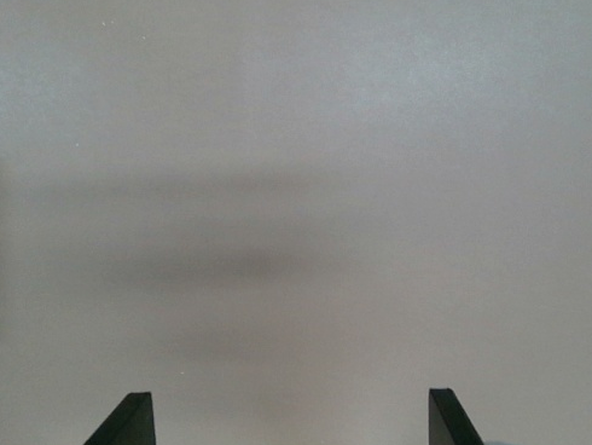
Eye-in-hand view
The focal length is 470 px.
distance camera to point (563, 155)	20.9 in
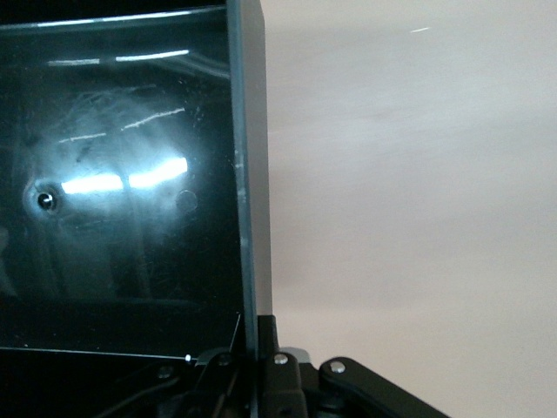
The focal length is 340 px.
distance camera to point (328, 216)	12.7 in
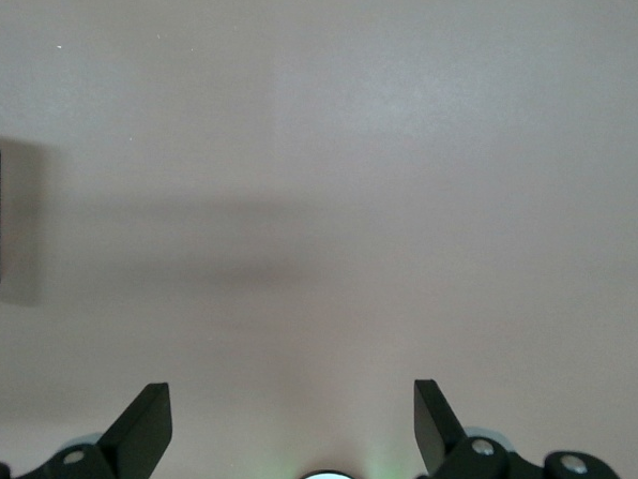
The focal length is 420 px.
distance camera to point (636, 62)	21.1 in
